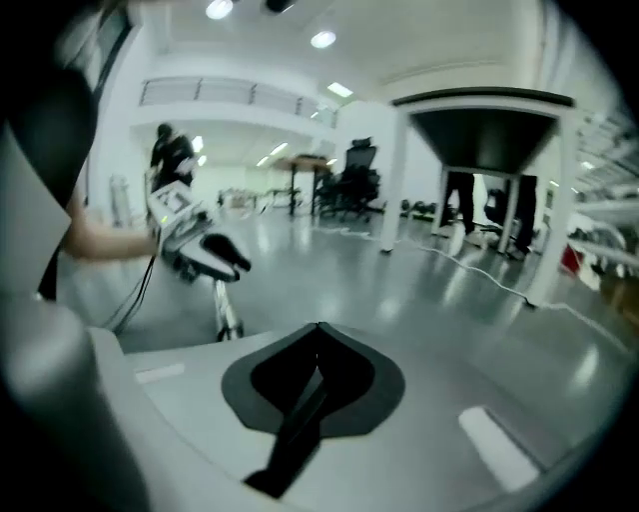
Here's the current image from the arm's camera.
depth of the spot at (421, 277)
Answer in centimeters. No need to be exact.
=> Close to 48 cm.
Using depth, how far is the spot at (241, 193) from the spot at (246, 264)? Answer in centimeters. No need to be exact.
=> Straight line: 420 cm.
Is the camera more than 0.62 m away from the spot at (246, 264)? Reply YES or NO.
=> NO.
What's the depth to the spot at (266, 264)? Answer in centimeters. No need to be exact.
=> 57 cm, roughly.
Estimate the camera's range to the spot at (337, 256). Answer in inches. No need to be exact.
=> About 26 in from the camera.
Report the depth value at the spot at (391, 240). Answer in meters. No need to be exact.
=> 0.72 m, roughly.
